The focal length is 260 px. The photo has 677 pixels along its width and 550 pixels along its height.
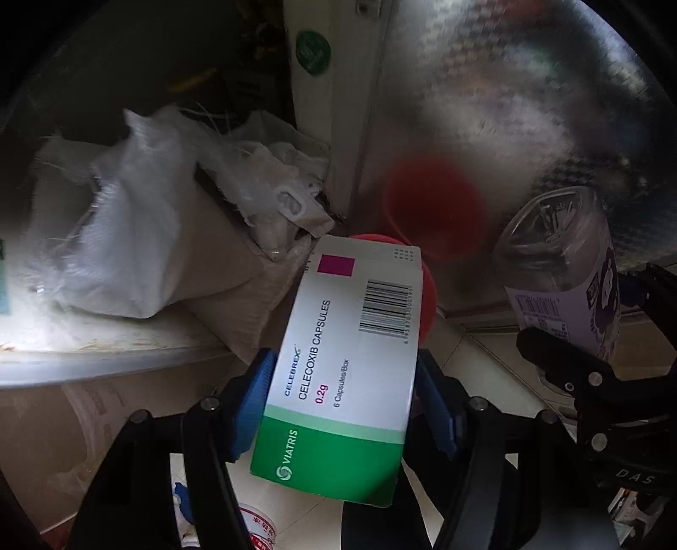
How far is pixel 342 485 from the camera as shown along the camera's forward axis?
75 mm

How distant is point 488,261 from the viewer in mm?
307

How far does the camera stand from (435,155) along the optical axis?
0.722 ft

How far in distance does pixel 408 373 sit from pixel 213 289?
1.287 feet

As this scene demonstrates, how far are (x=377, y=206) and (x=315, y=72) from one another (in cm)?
22.9

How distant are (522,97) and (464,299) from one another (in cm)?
39.2

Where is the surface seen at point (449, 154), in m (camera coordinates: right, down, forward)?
(0.100, -0.122, 0.206)

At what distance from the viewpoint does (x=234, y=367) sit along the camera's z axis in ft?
1.889

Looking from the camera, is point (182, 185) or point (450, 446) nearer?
point (450, 446)

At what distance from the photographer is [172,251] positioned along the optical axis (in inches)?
8.64

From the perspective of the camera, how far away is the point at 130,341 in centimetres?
21.4

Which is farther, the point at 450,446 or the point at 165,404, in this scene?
the point at 165,404

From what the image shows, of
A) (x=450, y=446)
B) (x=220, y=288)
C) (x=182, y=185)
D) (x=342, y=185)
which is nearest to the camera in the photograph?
(x=450, y=446)

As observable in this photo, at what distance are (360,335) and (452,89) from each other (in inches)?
7.42

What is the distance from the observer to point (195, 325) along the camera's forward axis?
434mm

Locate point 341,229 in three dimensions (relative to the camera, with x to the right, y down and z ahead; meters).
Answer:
(-0.002, -0.115, 0.542)

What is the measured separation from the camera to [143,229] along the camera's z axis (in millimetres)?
178
